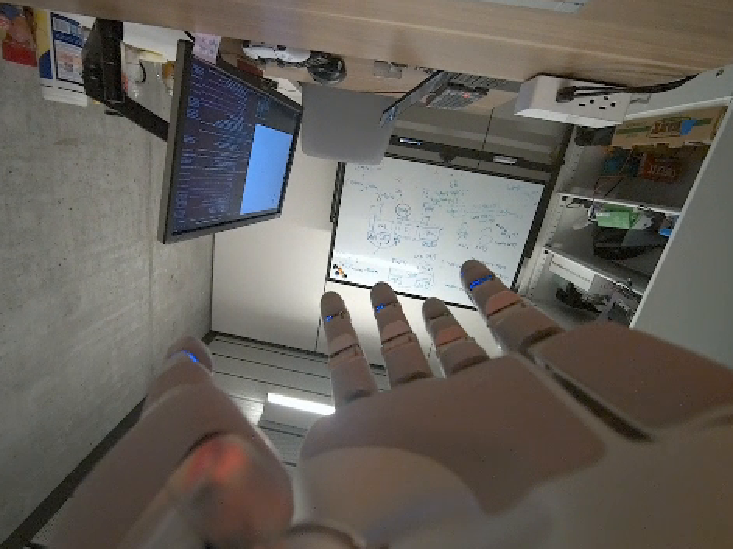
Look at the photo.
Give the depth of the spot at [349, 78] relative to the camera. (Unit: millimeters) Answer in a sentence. The distance from the camera to the spot at [349, 78] is 1104 mm.
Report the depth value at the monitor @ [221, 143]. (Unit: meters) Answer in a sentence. The monitor @ [221, 143] has a depth from the camera of 0.83 m.
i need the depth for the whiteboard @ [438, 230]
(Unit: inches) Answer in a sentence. Looking through the camera, the whiteboard @ [438, 230] is about 86 in away.
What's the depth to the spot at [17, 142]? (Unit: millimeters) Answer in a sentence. From the lens, the spot at [17, 142] is about 979 mm away.
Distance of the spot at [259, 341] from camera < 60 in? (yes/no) No.
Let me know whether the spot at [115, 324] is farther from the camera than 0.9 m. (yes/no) Yes.
